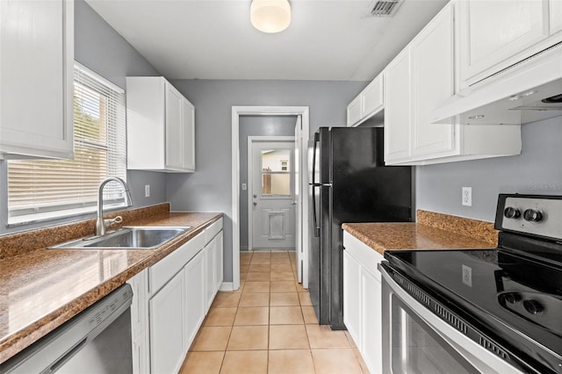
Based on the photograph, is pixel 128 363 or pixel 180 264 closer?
pixel 128 363

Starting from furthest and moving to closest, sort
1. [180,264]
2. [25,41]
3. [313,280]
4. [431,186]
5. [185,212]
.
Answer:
[185,212]
[313,280]
[431,186]
[180,264]
[25,41]

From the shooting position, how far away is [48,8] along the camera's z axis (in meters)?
1.08

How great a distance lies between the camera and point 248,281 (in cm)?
352

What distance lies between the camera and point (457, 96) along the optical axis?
3.88 ft

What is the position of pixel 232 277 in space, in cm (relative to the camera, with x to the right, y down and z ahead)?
(-56, 104, 326)

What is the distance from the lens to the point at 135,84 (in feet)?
7.79

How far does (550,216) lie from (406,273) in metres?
0.61

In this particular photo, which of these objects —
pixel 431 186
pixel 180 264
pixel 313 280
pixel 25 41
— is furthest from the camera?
pixel 313 280

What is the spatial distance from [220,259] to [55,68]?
235 centimetres

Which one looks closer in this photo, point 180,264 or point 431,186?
point 180,264

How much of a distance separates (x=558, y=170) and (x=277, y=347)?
6.49ft

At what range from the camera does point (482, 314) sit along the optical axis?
0.76m

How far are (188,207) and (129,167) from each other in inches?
38.7

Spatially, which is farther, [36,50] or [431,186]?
[431,186]

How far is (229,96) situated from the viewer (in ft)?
10.7

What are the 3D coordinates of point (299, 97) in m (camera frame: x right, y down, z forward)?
(0.21, -1.03, 3.27)

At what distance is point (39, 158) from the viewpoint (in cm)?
112

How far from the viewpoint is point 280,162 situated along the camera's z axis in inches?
199

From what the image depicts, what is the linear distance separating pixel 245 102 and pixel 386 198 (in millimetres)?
1907

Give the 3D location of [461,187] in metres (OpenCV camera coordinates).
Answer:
(1.14, 0.00, 1.80)

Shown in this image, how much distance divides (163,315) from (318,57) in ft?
8.00

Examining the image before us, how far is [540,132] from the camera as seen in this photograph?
1.29 m
